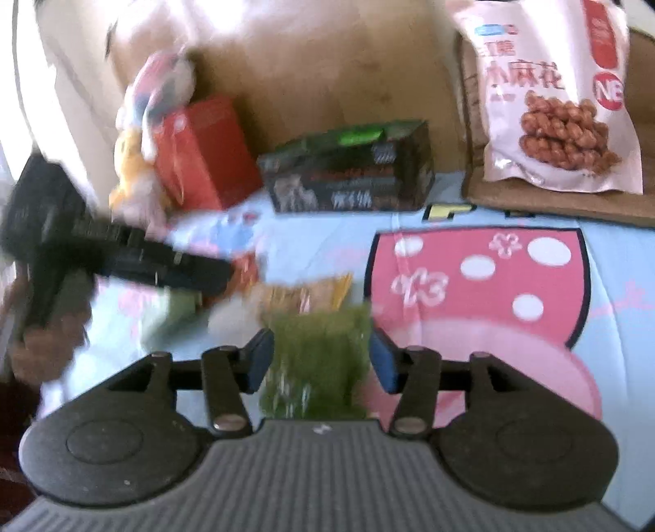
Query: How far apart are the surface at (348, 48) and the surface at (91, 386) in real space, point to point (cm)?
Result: 52.2
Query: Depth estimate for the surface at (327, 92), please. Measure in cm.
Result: 41.3
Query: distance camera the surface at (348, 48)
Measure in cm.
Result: 34.8
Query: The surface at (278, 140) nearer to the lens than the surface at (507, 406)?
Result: no
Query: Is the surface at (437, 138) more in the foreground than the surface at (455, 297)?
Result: no
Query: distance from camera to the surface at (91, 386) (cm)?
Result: 23.0
